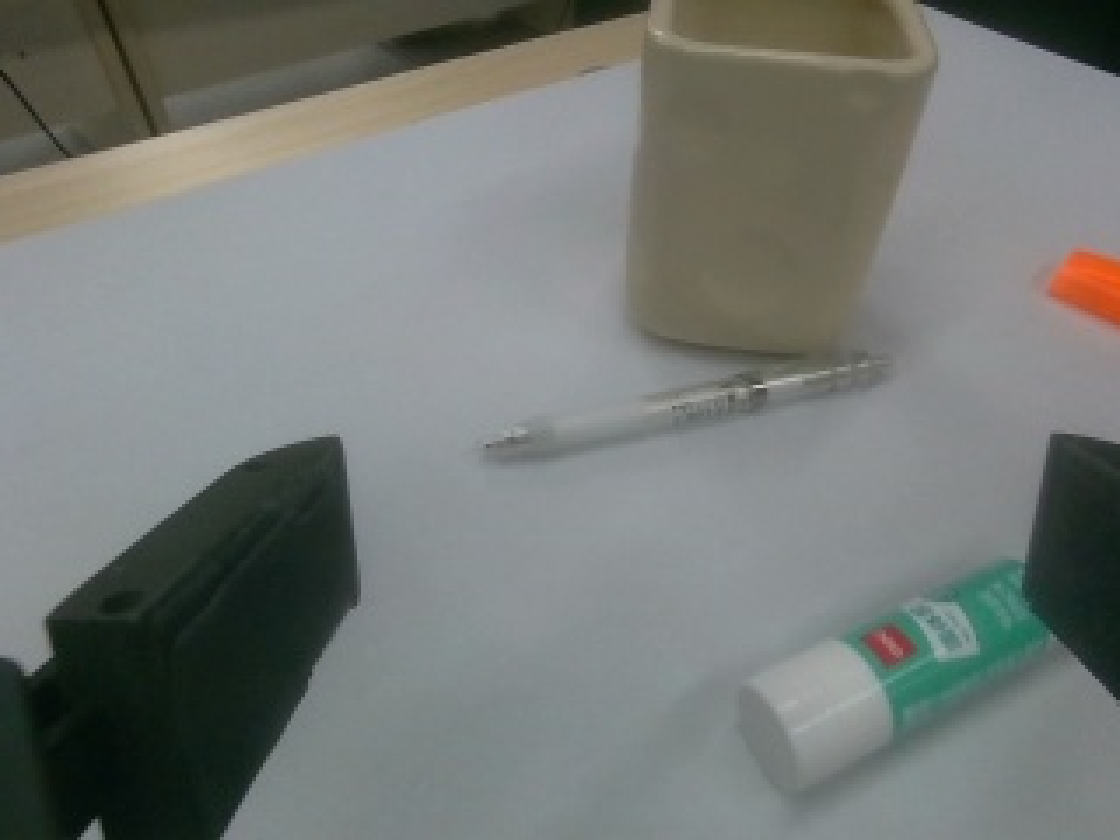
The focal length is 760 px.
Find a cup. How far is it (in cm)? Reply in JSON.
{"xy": [782, 78], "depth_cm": 20.0}
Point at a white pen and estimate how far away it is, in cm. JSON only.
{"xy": [824, 376], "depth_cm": 26.3}
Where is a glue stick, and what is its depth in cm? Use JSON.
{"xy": [831, 705], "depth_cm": 16.6}
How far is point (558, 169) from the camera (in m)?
0.362
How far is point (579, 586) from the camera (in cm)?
21.0
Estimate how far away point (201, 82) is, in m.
1.321
